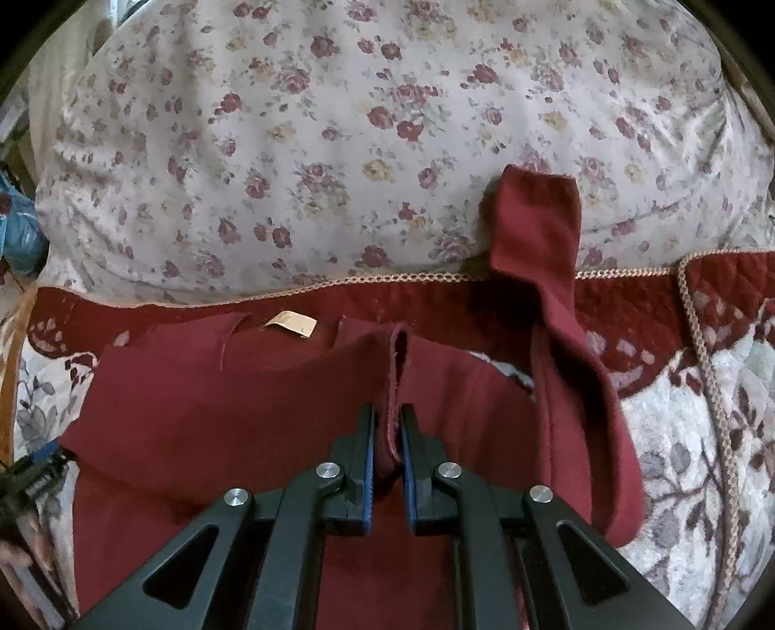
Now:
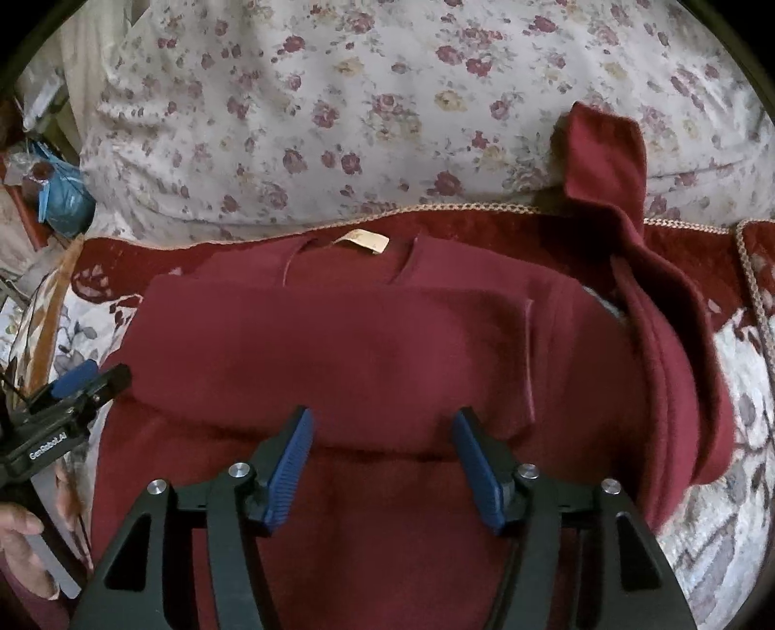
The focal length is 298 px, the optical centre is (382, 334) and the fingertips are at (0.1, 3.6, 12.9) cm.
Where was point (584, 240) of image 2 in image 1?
[511, 306]
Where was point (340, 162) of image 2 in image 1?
[271, 235]
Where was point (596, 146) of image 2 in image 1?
[527, 209]
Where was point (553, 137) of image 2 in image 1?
[482, 204]
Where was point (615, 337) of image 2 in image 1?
[525, 416]
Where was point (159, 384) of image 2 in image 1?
[121, 453]
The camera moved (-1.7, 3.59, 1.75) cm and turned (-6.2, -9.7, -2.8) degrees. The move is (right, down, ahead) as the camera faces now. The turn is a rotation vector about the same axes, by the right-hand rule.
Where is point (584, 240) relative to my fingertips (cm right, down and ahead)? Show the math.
In image 1: (511, 306)
Lens distortion: too large to triangulate
Depth ≈ 19.8 cm
Right of the camera ≈ 16.9 cm
Down from the camera ≈ -7.9 cm
Offset = (right, down, depth) - fingertips = (16.9, -7.9, 19.8) - (0.1, 3.6, 12.9) = (16.8, -11.5, 6.9) cm
Is that point where the fingertips would close? no
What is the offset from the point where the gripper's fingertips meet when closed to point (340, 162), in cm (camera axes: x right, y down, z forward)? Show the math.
In image 1: (271, 235)
Lens distortion: too large to triangulate
Depth ≈ 25.4 cm
Right of the camera ≈ -4.1 cm
Down from the camera ≈ -16.7 cm
Offset = (right, down, depth) - fingertips = (-4.1, -16.7, 25.4) - (0.1, 3.6, 12.9) = (-4.2, -20.3, 12.5) cm
Is that point where the fingertips would close? no
